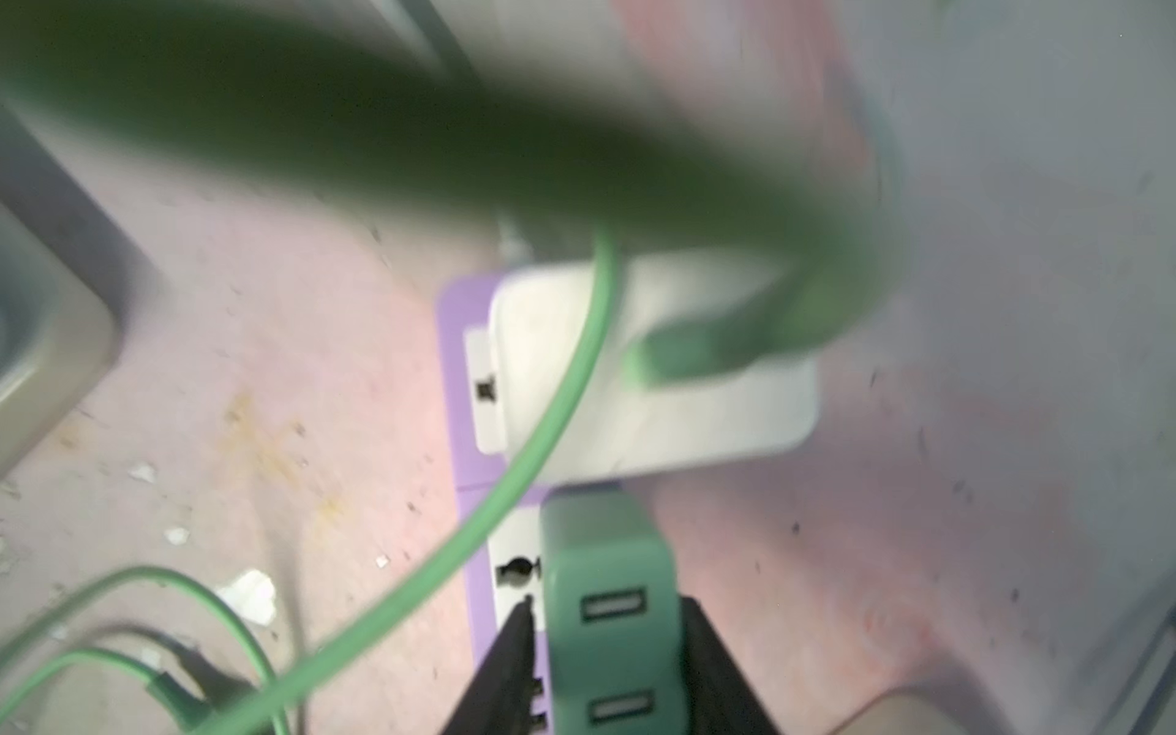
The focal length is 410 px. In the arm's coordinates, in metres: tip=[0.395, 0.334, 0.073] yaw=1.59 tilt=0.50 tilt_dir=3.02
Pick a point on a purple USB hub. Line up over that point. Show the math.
Purple USB hub: pixel (463, 304)
Going straight down, the gripper lands at: (596, 616)
Gap right in the picture ≈ -0.046 m
Gap up in the picture ≈ 0.078 m
Picture right, in the arm's axes = (cos(yaw), sin(yaw)) = (cos(1.59), sin(1.59)) = (-0.019, 1.000)
Picture up, in the arm's axes = (-sin(yaw), cos(yaw)) = (-1.000, -0.019)
Move = gap right * picture right + gap up * picture up = -0.046 * (-0.019, 1.000) + 0.078 * (-1.000, -0.019) = (-0.077, -0.047) m
Target = tip + move = (0.395, 0.334) + (-0.077, -0.047) = (0.318, 0.287) m
Length of the move = sqrt((-0.077)^2 + (-0.047)^2) = 0.090 m
Lined up before the move (within 0.02 m)? 0.090 >= 0.02, so no
